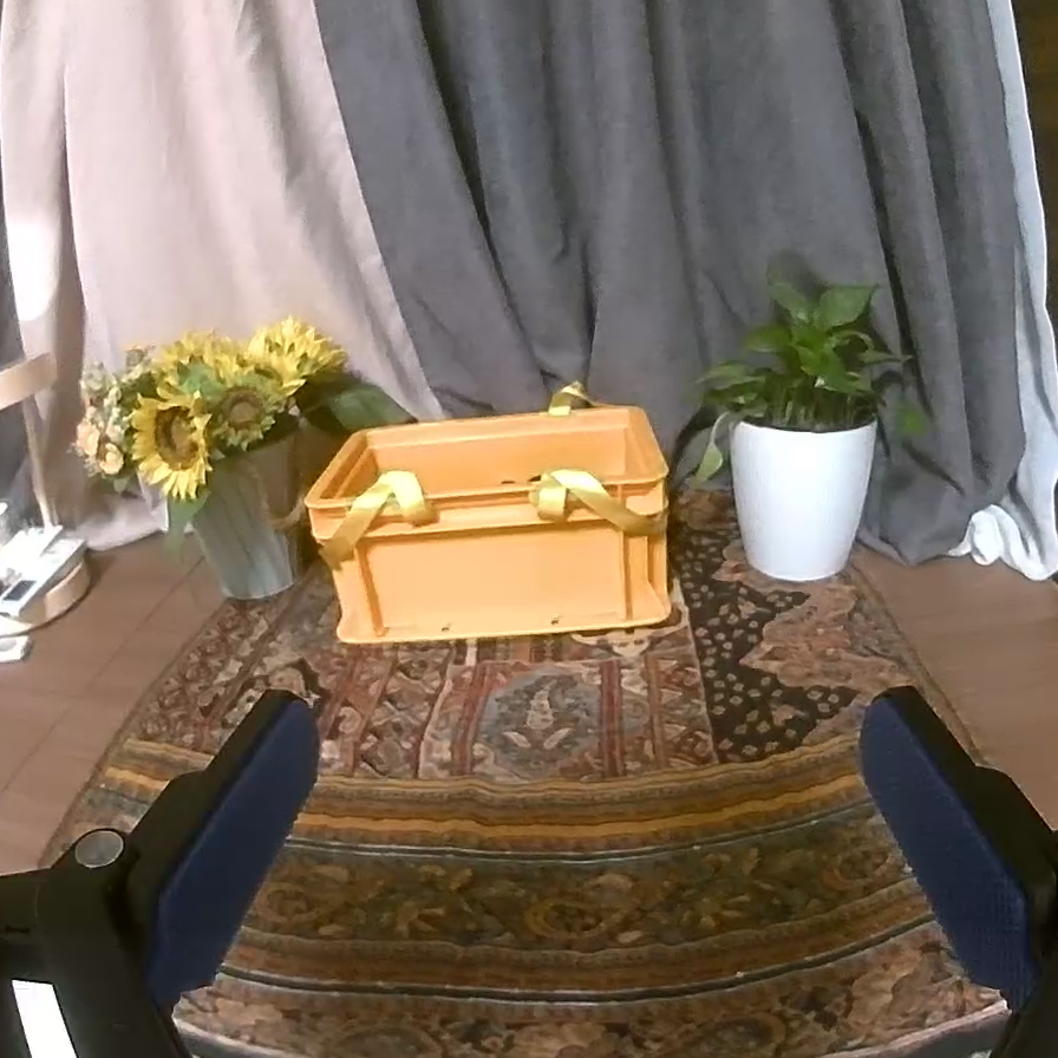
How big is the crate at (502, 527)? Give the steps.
True size ≈ 28.7 cm
Opposite edges: (312, 538), (668, 514)
Apparent size = √((668 - 312)² + (538 - 514)²) = 357 px
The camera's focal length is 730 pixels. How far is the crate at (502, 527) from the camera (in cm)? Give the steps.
Depth = focal length · true size / apparent size = 730 · 28.7 / 357 = 58.7 cm
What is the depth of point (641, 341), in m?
0.72
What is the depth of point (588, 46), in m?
0.62
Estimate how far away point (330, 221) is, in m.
0.73
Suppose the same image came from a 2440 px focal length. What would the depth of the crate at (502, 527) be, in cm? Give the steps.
Depth = focal length · true size / apparent size = 2440 · 28.7 / 357 = 196.2 cm
